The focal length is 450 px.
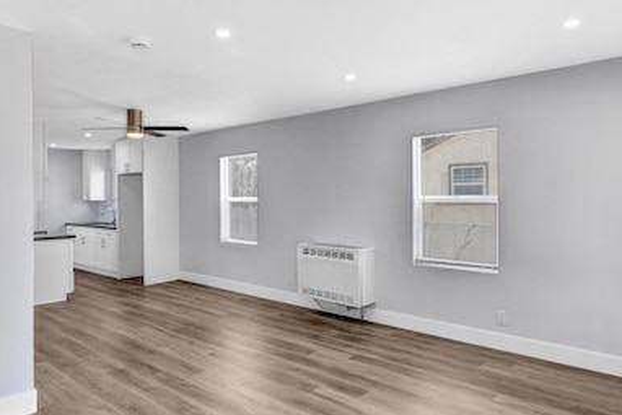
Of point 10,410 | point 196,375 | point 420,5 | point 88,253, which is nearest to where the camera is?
point 420,5

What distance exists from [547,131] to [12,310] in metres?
4.13

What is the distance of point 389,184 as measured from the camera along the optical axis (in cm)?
482

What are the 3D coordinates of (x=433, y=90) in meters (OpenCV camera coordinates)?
(1.24, -1.18, 4.36)

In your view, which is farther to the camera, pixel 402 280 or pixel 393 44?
pixel 402 280

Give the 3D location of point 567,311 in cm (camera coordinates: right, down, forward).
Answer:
(211, 85, 358)

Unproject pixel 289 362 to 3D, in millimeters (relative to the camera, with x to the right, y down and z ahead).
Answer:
(-175, 1309, 3875)

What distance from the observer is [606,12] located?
2.46m

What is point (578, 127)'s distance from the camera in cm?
348

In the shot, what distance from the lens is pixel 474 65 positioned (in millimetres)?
3525

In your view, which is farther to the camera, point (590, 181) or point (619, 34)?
point (590, 181)

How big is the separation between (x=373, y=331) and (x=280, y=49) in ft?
9.79

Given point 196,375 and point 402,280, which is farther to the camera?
point 402,280

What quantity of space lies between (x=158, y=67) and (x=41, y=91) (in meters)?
1.62

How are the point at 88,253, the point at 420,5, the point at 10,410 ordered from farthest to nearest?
the point at 88,253 → the point at 10,410 → the point at 420,5

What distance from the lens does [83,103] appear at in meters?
4.99

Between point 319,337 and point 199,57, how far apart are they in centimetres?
284

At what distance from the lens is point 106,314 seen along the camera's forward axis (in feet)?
18.3

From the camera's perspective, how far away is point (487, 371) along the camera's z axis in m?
3.52

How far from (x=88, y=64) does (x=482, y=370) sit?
13.0ft

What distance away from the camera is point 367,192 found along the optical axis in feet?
16.5

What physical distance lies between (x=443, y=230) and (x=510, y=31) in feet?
7.57

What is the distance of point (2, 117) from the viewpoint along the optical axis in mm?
2856
